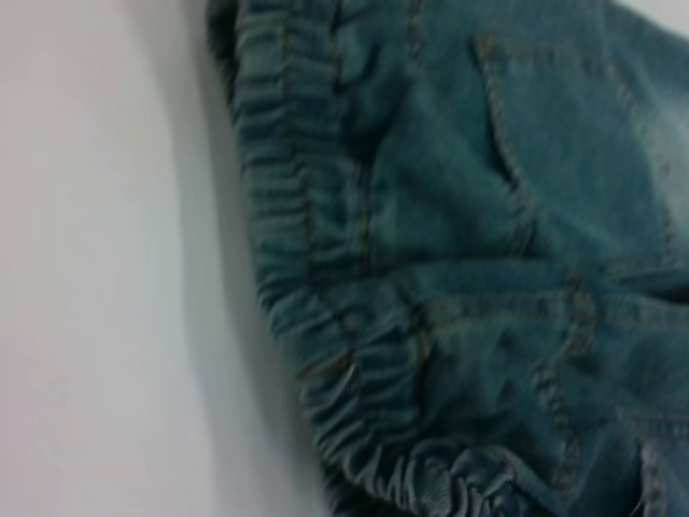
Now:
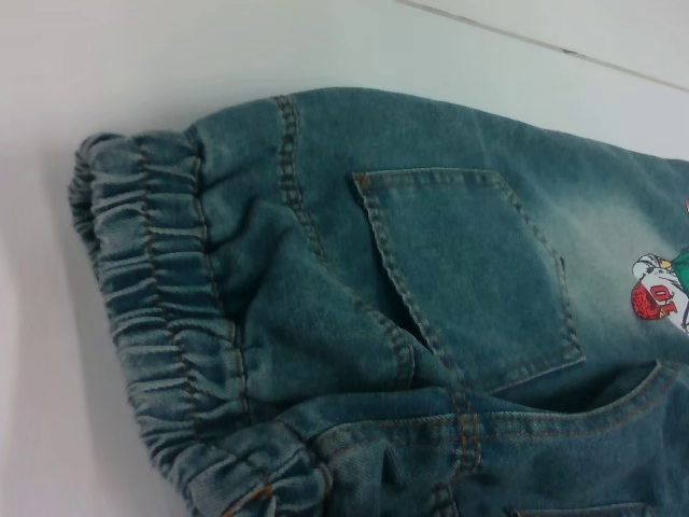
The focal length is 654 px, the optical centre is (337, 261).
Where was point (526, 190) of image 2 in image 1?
[639, 87]
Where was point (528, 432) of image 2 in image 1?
[636, 318]
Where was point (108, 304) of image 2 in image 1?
[240, 129]
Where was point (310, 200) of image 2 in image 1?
[431, 57]
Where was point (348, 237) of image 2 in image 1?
[466, 103]
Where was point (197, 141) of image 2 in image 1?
out of view
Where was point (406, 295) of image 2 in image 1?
[517, 170]
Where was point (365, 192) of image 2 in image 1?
[487, 57]
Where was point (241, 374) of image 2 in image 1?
[363, 216]
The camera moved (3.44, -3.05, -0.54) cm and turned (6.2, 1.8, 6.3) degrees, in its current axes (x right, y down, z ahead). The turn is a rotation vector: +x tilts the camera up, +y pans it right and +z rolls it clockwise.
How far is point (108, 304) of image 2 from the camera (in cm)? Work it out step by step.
Match in image 1: (240, 129)
Lens distortion: small
Without the rotation = (240, 129) rotated by (-6.2, -1.8, -6.3) degrees = (211, 213)
Shift in x = 211 - 108 = 103 px
Pixels from centre = 211 - 337 = -126 px
Depth = (focal length * move right - pixels from centre * move ahead) / shift = (654 * 3.44 - (-126) * (-0.54)) / 103 = (2249.76 - 68.04) / 103 = 2181.72 / 103 = 21.2 cm
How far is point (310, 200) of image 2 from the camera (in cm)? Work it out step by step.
Match in image 1: (431, 57)
Lens distortion: small
Without the rotation = (431, 57) rotated by (-6.2, -1.8, -6.3) degrees = (389, 125)
Shift in x = 389 - 310 = 79 px
Pixels from centre = 389 - 337 = 52 px
Depth = (focal length * move right - pixels from centre * move ahead) / shift = (654 * 3.44 - 52 * (-0.54)) / 79 = (2249.76 - (-28.08)) / 79 = 2277.84 / 79 = 28.8 cm
